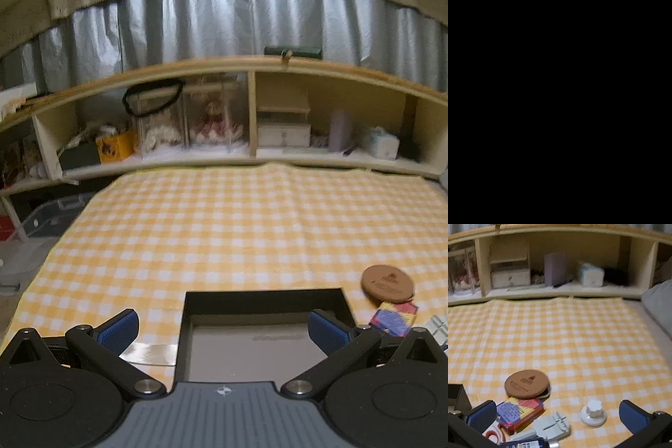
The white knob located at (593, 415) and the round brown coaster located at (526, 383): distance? 15.5 cm
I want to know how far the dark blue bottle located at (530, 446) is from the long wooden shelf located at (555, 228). 65.7 cm
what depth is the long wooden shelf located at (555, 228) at 60.4 cm
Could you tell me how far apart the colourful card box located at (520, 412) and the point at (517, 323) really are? 34.0 cm
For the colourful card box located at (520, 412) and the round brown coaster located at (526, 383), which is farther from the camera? the round brown coaster
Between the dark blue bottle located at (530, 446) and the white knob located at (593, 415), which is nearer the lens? the dark blue bottle
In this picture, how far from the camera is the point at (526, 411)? 33.0 cm
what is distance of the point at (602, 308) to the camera 68.4 cm
